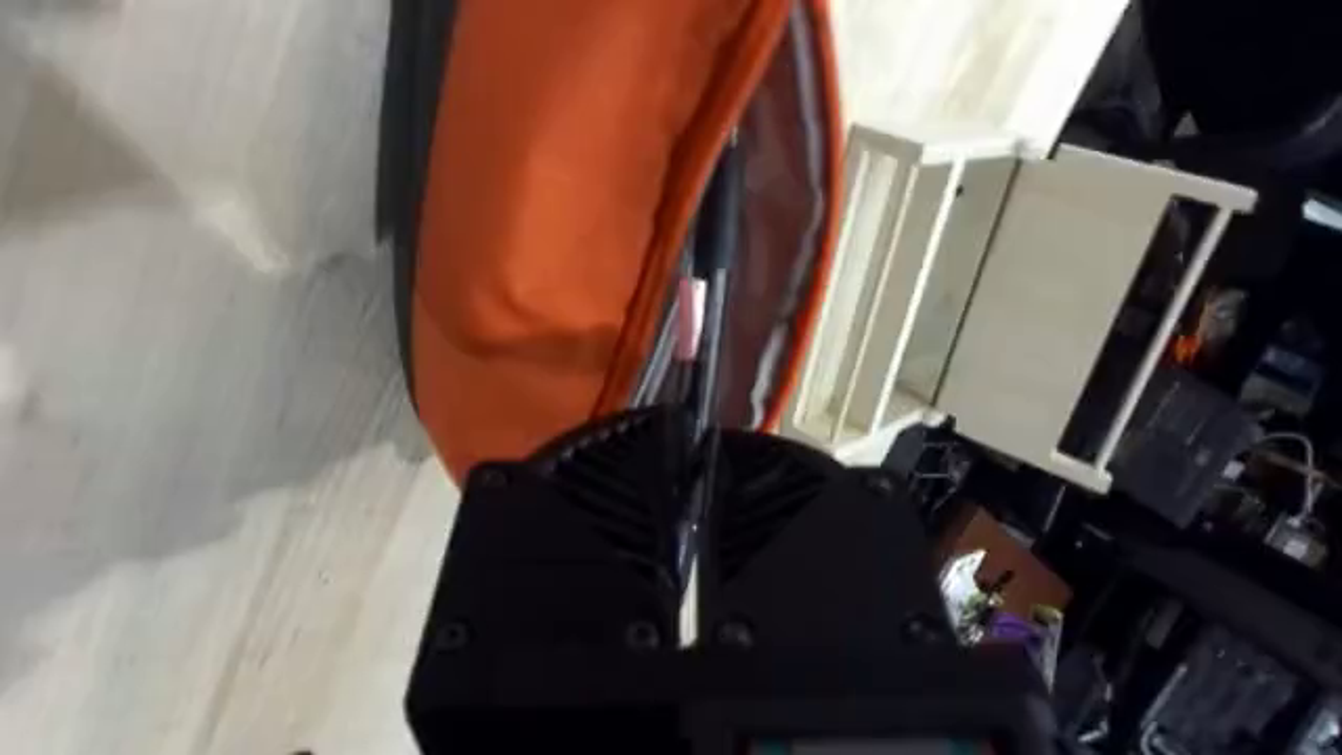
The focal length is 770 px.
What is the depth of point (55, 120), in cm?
17.4
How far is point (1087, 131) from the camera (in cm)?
158.5
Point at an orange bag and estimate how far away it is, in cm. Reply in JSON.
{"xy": [598, 93], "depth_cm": 19.4}
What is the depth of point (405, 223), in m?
0.241
